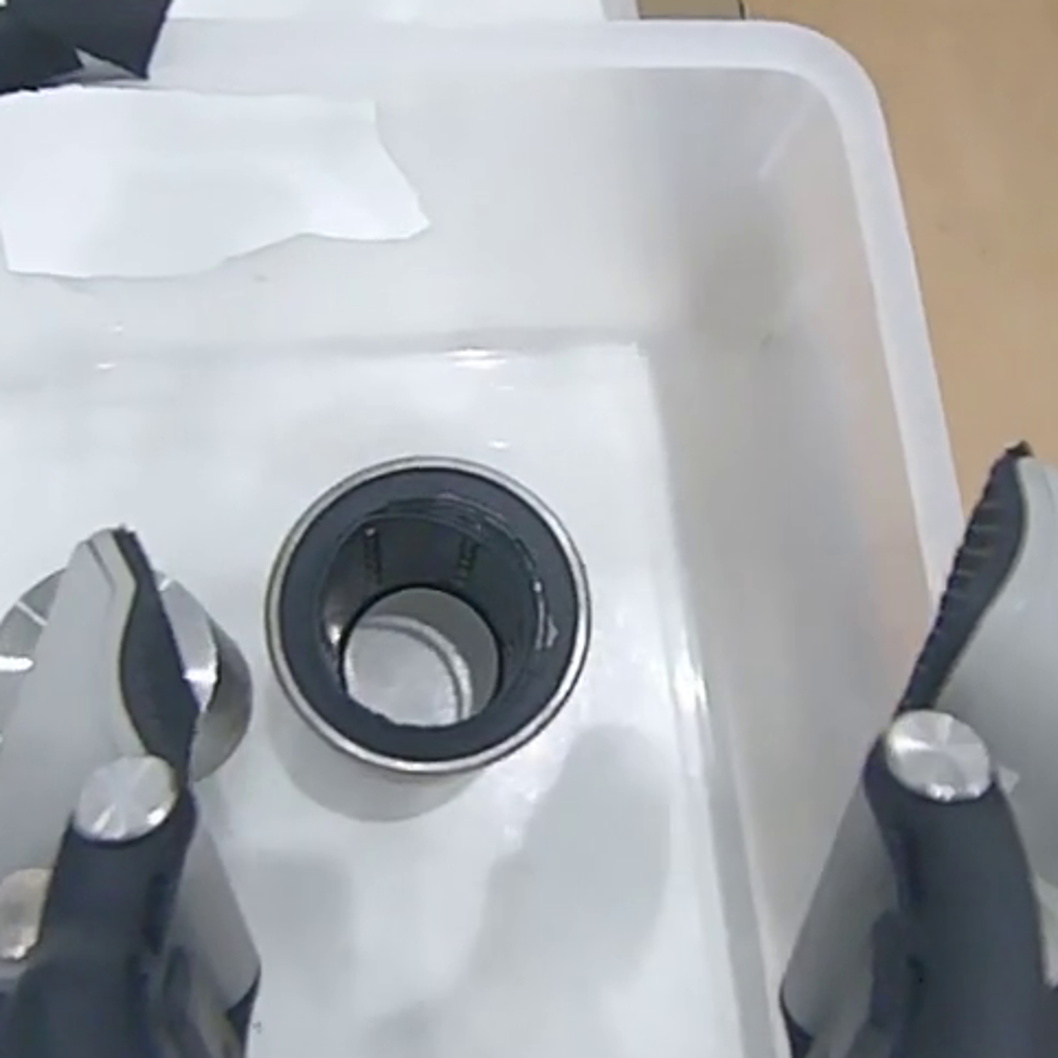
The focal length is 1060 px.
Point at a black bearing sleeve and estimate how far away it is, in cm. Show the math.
Location: (532, 611)
Opposite edges: (266, 617), (589, 617)
Size in pixels = 589 - 266 = 323 px
Real size ≈ 5.1 cm
Depth = focal length * real size / size in pixels = 1060 * 5.1 / 323 = 16.7 cm
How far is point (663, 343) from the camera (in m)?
0.259
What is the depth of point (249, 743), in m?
0.227
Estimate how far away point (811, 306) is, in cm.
18.8
